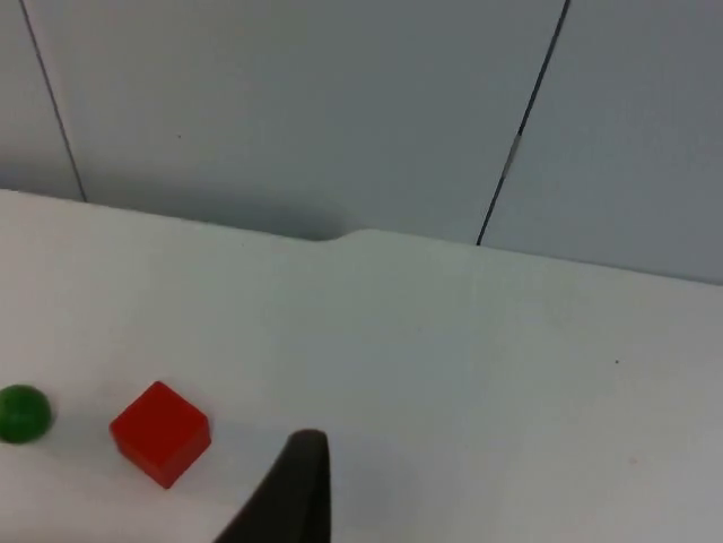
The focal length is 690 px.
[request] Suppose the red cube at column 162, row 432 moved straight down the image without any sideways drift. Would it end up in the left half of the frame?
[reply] Yes
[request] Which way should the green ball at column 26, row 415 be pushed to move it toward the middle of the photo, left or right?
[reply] Right
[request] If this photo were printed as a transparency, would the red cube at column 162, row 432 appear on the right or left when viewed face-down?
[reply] Right
